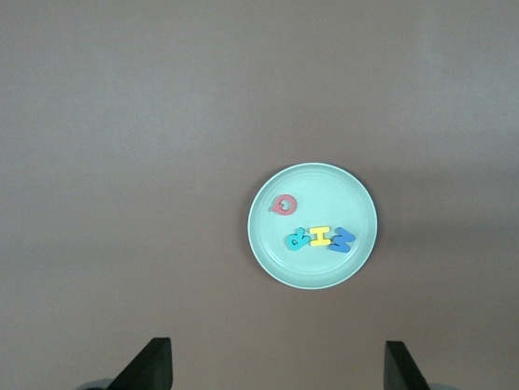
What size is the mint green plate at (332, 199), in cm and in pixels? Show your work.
Physical span ~ 19.9 cm
Opposite edges: (247, 225), (376, 225)
Span in pixels = 376 - 247 = 129 px
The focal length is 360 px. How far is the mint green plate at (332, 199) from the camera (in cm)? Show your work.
Distance from the camera = focal length * physical span / span in pixels = 360 * 19.9 / 129 = 55.5 cm
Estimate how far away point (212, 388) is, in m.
0.638
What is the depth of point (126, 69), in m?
0.520
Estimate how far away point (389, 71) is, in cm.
53.8
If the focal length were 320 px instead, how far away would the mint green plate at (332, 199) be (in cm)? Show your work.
Distance from the camera = focal length * physical span / span in pixels = 320 * 19.9 / 129 = 49.4 cm
